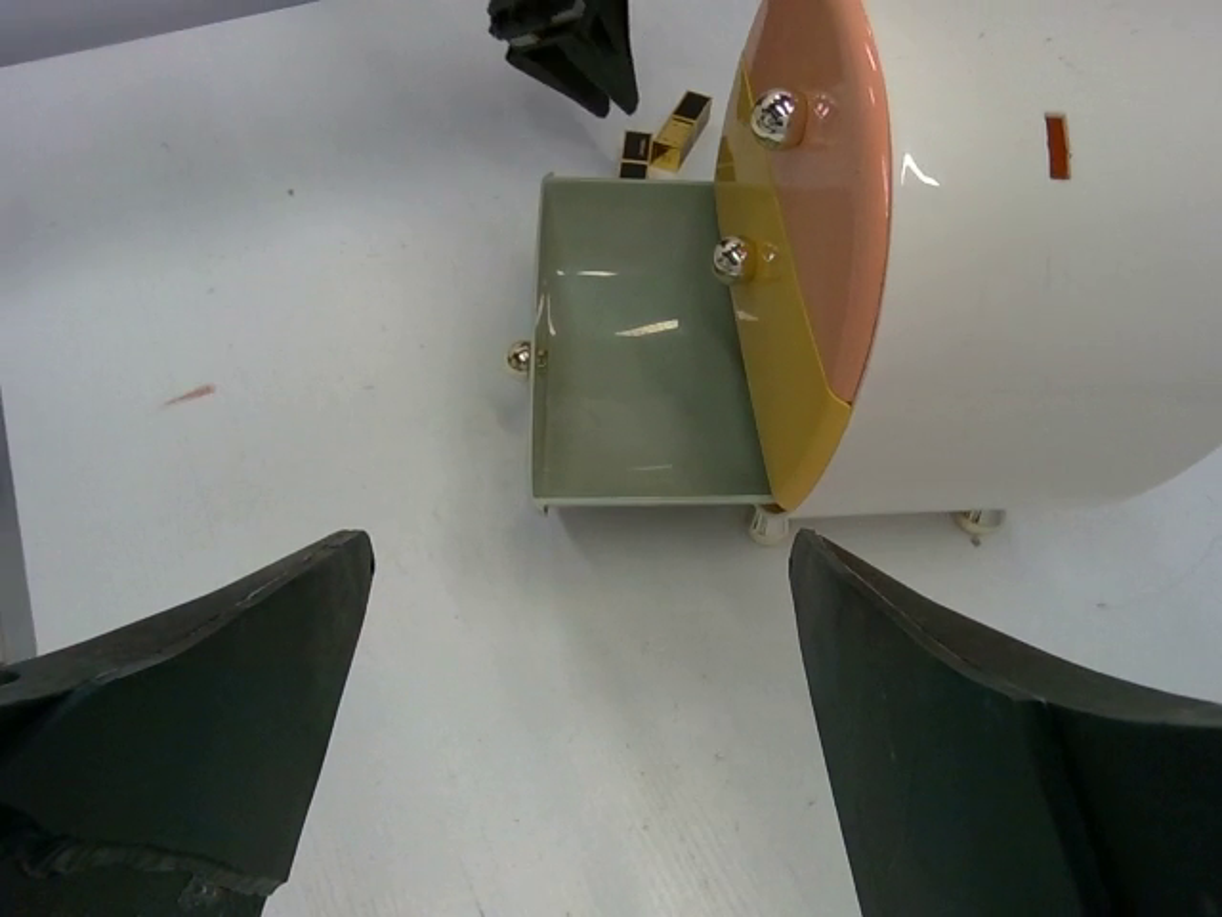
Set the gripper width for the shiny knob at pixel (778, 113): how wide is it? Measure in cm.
2.1
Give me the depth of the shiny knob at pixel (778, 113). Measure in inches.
11.1
